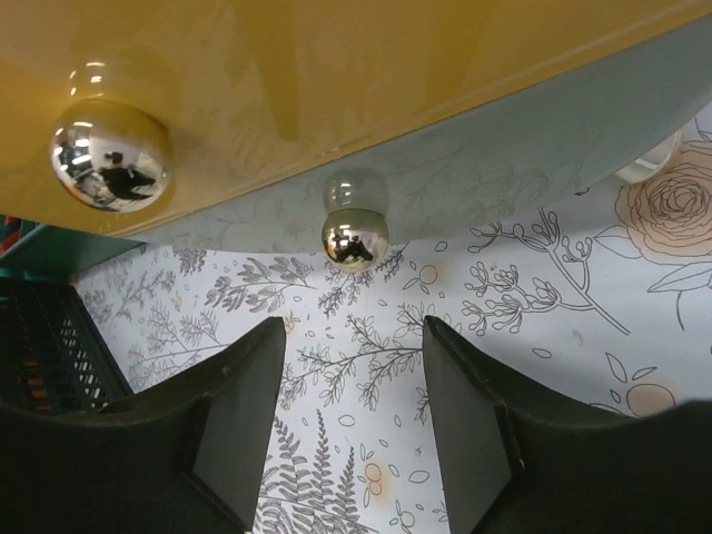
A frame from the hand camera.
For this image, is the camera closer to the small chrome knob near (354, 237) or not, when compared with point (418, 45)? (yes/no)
No.
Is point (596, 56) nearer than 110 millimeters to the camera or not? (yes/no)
Yes.
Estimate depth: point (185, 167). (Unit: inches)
4.3 inches.
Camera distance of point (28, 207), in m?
0.145 meters.
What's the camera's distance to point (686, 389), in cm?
13.1 centimeters.
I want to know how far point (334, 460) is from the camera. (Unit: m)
0.215 meters.
